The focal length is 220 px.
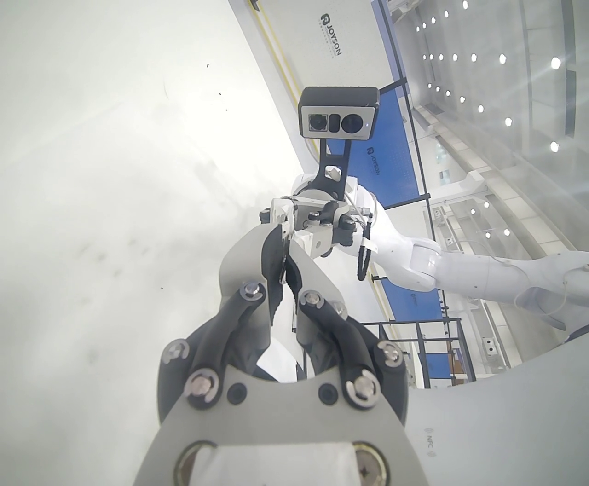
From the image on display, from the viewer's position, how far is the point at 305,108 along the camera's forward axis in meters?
0.181

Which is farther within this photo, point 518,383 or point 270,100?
point 270,100

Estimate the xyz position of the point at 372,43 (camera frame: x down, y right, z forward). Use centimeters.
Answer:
(-202.2, 87.8, 211.6)

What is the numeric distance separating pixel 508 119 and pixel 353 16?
494.9cm

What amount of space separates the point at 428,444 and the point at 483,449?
75mm

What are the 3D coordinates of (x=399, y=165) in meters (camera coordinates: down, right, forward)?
(-0.975, 1.429, 2.741)

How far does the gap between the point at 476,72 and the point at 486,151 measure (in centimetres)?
186.1

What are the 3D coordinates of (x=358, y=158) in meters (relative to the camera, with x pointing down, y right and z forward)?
(-1.116, 0.952, 2.884)

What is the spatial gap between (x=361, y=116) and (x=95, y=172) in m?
0.230

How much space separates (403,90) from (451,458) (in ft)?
9.907

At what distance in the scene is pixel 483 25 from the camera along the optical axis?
150.59 inches

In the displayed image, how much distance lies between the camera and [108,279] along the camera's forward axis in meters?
0.176

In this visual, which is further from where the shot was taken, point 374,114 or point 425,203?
point 425,203

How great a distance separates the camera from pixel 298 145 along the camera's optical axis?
8.759 ft

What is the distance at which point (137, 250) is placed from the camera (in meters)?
0.200

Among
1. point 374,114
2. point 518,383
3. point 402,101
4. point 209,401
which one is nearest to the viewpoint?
point 209,401

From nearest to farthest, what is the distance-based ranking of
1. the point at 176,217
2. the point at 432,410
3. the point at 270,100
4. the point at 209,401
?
the point at 209,401 < the point at 176,217 < the point at 432,410 < the point at 270,100

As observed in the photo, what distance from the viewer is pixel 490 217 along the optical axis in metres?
4.962

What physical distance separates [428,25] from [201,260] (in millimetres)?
7565

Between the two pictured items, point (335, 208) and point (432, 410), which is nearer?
point (335, 208)

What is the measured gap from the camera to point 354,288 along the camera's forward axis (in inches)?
119.25

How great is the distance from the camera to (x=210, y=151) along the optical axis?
0.312 m

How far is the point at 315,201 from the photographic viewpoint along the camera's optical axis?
22.2cm
